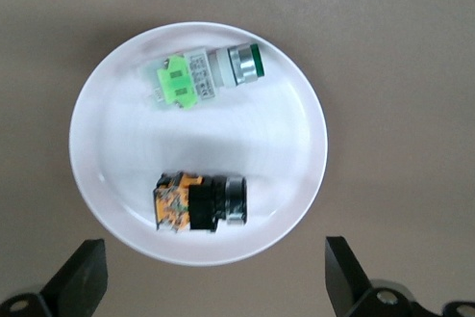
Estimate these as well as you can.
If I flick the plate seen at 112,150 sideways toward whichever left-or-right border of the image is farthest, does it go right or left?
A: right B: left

A

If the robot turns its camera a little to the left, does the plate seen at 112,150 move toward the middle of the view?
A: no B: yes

B

